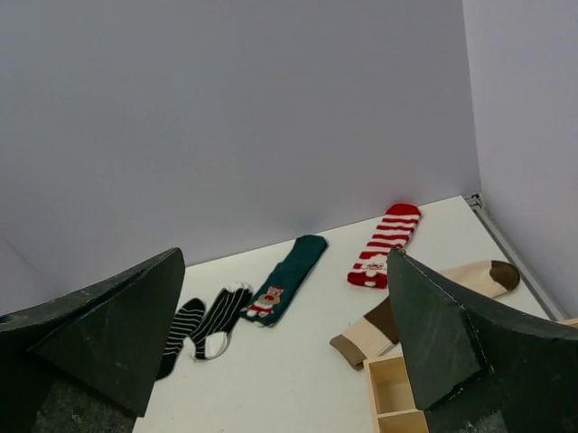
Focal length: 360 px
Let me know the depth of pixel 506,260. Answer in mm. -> 625mm
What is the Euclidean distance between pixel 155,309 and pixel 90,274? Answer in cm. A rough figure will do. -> 103cm
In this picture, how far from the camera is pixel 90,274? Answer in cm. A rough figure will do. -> 100cm
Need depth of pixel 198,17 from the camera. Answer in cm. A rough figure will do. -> 63cm
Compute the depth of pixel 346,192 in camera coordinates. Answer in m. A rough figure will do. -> 0.82m
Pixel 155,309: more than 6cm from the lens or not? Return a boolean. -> true
